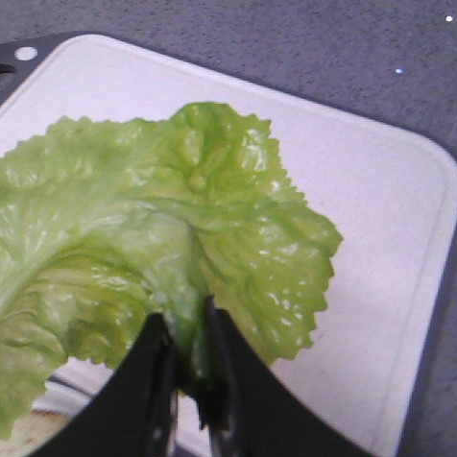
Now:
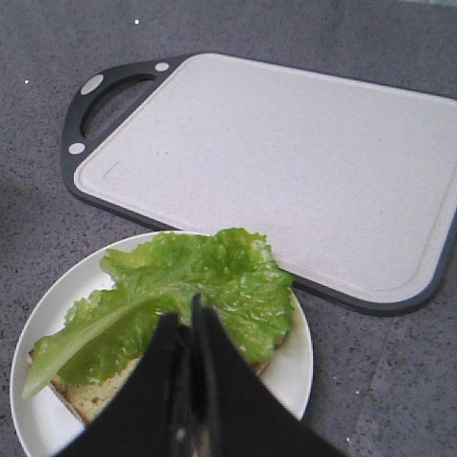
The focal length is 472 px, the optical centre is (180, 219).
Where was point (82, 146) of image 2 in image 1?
out of view
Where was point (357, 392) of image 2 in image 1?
out of view
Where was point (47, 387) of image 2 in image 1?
out of view
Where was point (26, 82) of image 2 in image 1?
out of view
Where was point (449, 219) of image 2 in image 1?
[414, 357]
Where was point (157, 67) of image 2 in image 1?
[24, 52]
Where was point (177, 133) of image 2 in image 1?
hidden
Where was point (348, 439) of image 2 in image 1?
out of view
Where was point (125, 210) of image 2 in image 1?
out of view
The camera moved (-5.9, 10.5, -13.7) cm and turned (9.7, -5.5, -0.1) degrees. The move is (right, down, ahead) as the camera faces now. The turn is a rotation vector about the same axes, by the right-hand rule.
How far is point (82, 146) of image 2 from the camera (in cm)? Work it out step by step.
In image 1: out of view, so can't triangulate
Depth ≈ 45.6 cm
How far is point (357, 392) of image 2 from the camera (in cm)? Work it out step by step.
In image 1: out of view, so can't triangulate
Depth ≈ 27.9 cm
